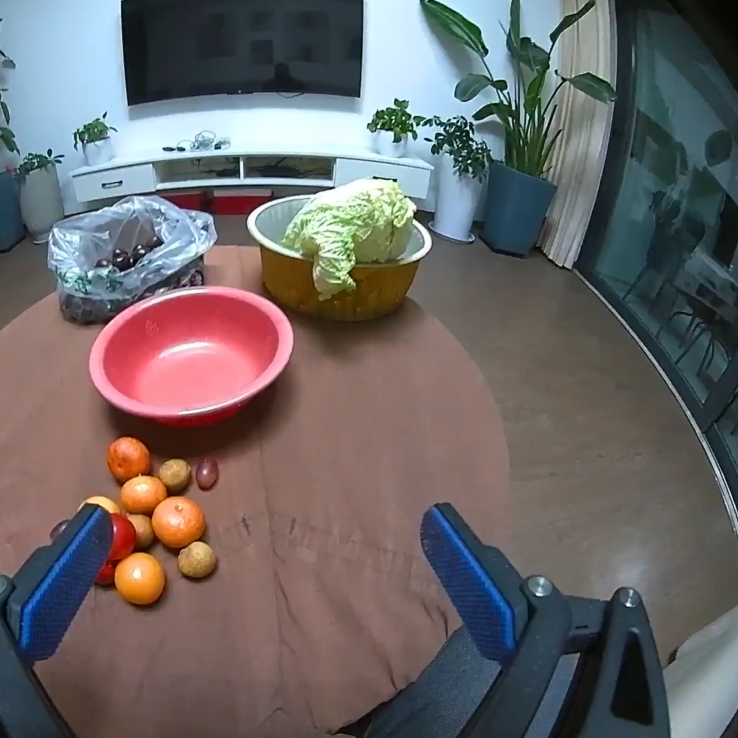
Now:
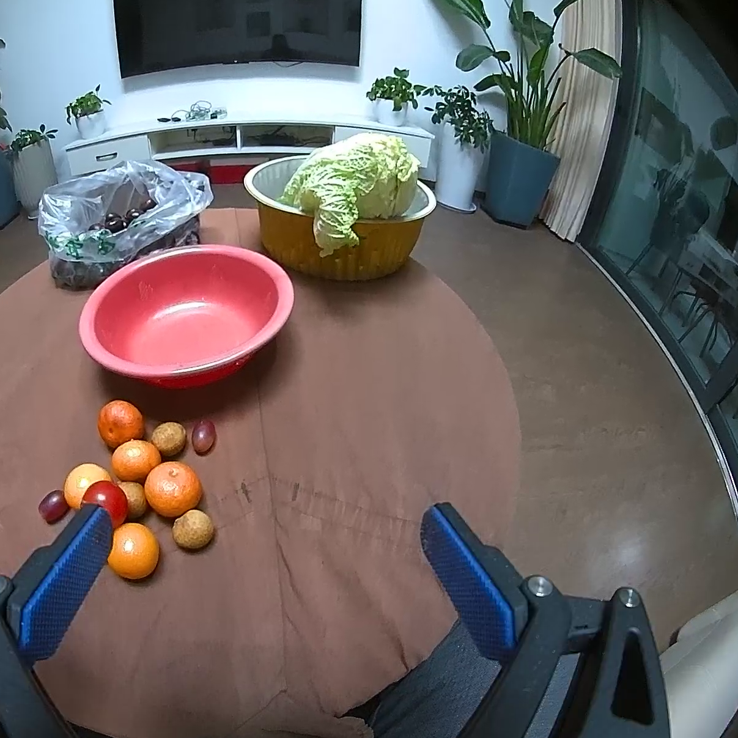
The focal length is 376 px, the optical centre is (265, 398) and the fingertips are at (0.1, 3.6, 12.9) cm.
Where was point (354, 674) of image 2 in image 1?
[346, 693]
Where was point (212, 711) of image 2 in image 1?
[212, 727]
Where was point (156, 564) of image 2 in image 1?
[161, 591]
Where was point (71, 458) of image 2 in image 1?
[81, 489]
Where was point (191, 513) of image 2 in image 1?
[195, 544]
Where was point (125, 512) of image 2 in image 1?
[133, 542]
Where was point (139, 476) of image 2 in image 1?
[147, 509]
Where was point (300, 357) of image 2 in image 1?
[299, 397]
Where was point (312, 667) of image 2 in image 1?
[306, 687]
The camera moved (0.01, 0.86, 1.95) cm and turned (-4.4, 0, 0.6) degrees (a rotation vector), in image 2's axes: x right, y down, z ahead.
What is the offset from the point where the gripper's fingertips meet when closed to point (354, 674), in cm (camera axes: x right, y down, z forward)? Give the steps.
In image 1: (346, 693)
Lens distortion: too large to triangulate
Depth by eye ≈ 17.8 cm
Right of the camera ≈ 5.4 cm
Down from the camera ≈ 16.7 cm
Offset = (right, down, depth) − fingertips = (5.4, 16.7, 17.8) − (0.1, 3.6, 12.9) = (5.3, 13.1, 4.9) cm
Would closing now pinch that exact spot? no
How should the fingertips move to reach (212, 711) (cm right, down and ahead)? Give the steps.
In image 1: (212, 727)
Lens distortion: too large to triangulate
Depth by eye ≈ 16.4 cm
Right of the camera ≈ -3.2 cm
Down from the camera ≈ 18.6 cm
Offset = (right, down, depth) − fingertips = (-3.2, 18.6, 16.4) − (0.1, 3.6, 12.9) = (-3.3, 15.0, 3.5) cm
Would closing now pinch that exact spot? no
